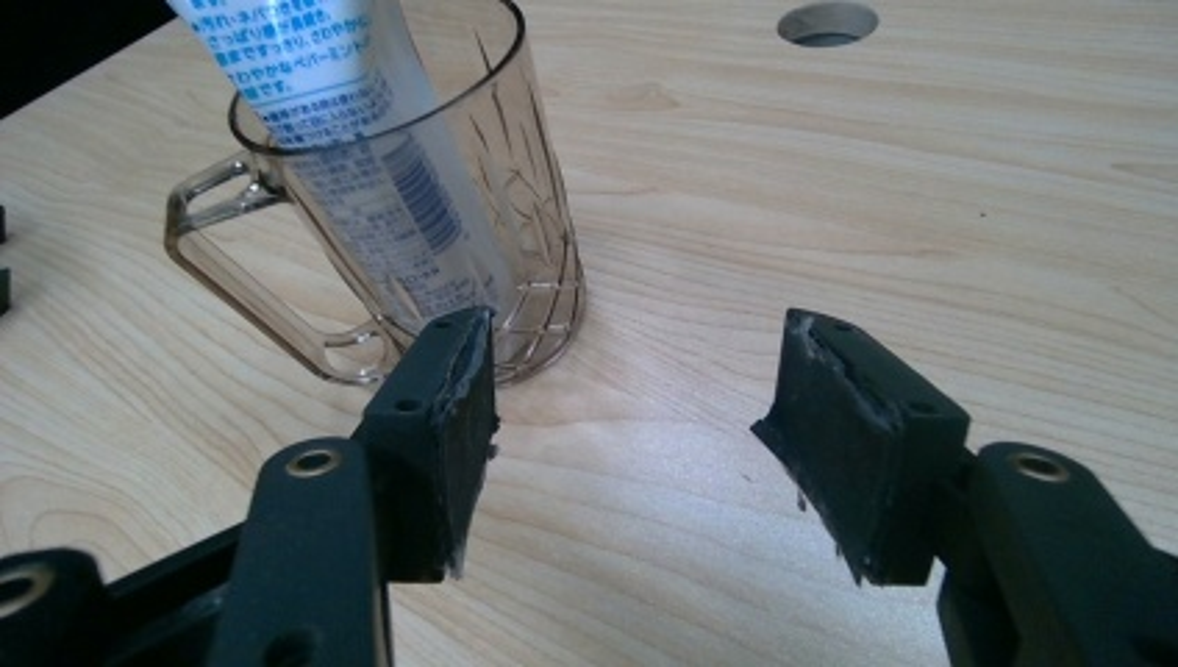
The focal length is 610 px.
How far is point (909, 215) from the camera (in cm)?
21.9
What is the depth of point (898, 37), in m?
0.292
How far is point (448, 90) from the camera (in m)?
0.195
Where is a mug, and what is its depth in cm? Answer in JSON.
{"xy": [426, 201], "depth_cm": 14.1}
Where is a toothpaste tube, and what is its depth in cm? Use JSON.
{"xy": [318, 56], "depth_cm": 12.0}
